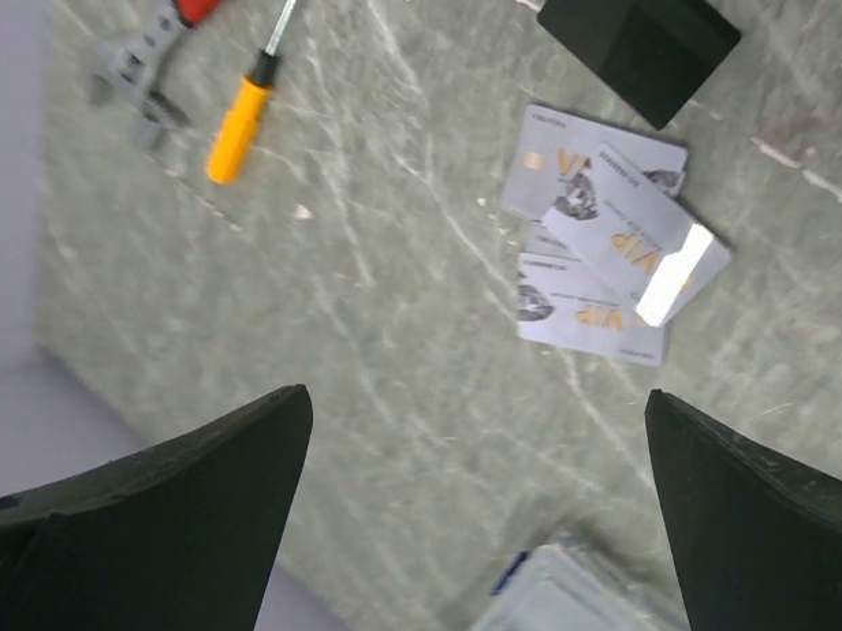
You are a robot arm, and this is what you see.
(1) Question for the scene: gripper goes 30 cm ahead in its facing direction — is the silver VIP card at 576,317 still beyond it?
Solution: No
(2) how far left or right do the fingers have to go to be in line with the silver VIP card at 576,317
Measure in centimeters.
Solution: right by 4.7
